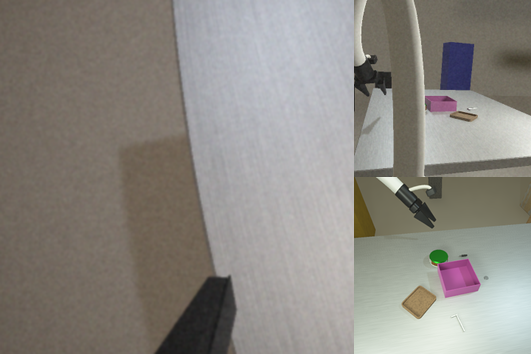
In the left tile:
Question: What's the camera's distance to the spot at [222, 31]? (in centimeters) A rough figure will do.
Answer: 25 centimeters

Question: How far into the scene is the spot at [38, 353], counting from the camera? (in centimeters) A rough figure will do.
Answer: 101 centimeters

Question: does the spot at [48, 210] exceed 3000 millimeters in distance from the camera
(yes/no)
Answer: no

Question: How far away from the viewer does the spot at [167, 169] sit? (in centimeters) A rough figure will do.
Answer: 111 centimeters

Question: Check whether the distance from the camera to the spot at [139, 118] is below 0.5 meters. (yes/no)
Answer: no

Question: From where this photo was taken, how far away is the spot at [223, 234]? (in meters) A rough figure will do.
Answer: 0.21 meters

